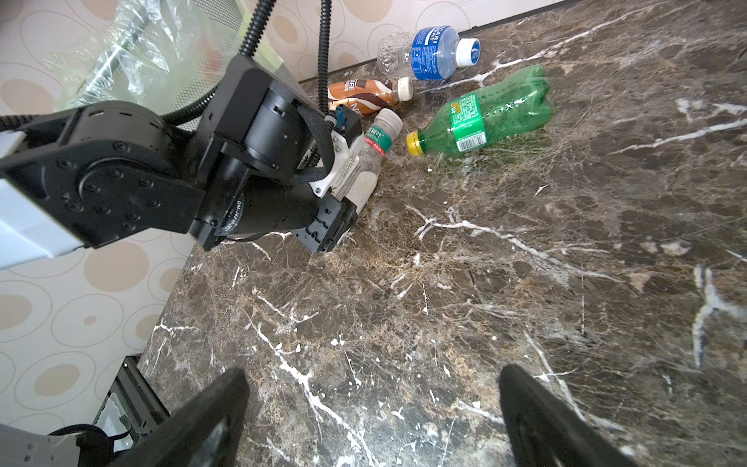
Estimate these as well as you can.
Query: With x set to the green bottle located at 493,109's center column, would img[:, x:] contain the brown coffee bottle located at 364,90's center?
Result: no
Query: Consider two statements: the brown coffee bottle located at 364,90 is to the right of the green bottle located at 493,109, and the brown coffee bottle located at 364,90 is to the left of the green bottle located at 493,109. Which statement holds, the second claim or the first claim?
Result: the second claim
